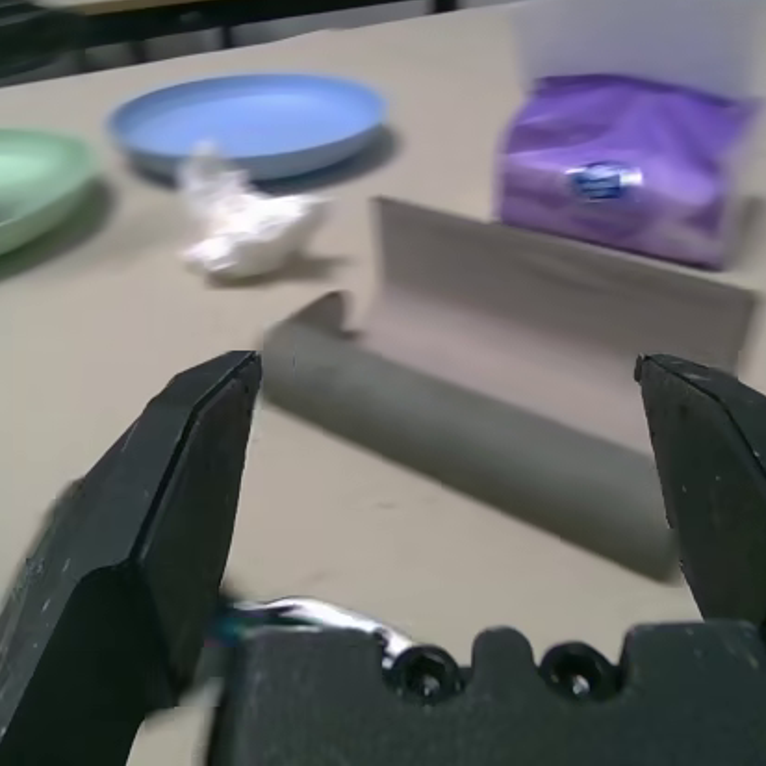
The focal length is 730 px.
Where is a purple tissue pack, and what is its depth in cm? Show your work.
Location: (627, 140)
Endpoints: (518, 113), (748, 135)
Size in pixels = sqrt((748 - 518)^2 + (135 - 113)^2) = 231 px
Physical size: about 10.7 cm
Depth = focal length * physical size / size in pixels = 730 * 10.7 / 231 = 33.8 cm
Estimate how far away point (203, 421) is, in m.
0.10
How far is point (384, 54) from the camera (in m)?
0.73
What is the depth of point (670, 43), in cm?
33.4
